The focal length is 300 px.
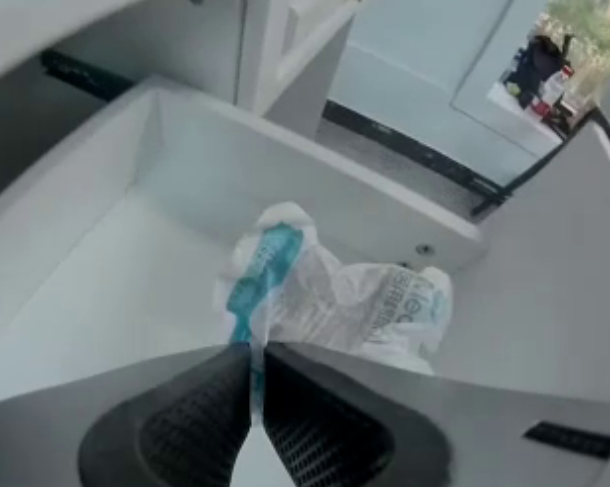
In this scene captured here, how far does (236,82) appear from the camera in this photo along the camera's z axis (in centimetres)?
21.7

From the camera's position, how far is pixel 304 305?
0.124 m

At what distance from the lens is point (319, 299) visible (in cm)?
12.5

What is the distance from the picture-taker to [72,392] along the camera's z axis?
63 mm

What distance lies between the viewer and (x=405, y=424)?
69 mm

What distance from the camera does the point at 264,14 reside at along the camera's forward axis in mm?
170

